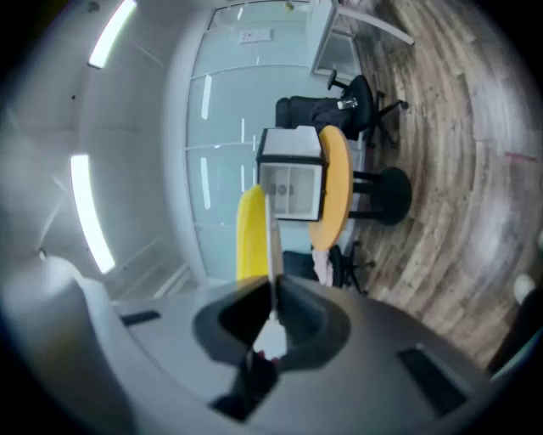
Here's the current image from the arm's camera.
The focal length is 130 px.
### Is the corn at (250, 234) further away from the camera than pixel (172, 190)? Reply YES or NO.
NO

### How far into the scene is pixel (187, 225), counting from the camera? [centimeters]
178.6 cm

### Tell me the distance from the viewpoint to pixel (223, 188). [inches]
61.7 in

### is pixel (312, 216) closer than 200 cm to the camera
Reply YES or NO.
YES

